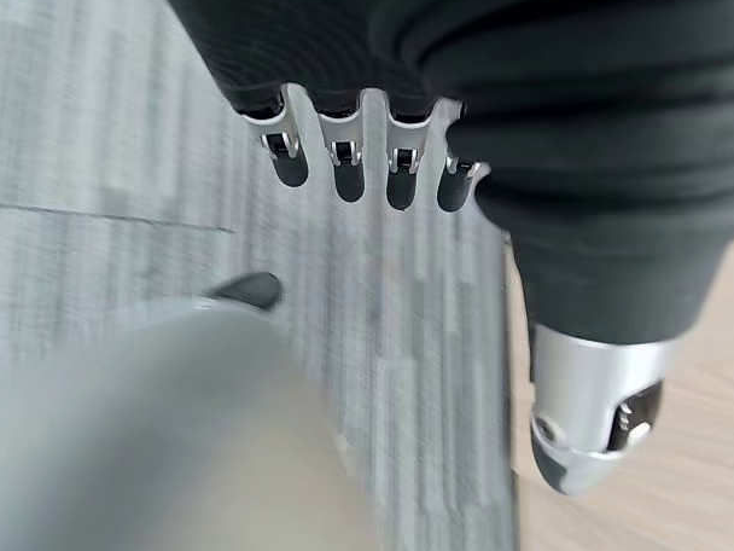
the spot at (x=401, y=77) depth (from camera):
7.6 centimeters
viewer distance to the spot at (x=213, y=106):
60.5 centimeters
straight-line distance the spot at (x=280, y=122) to the spot at (x=213, y=106):
55.4 centimeters
distance between the spot at (x=185, y=97) and the spot at (x=411, y=370):
55.7 centimeters
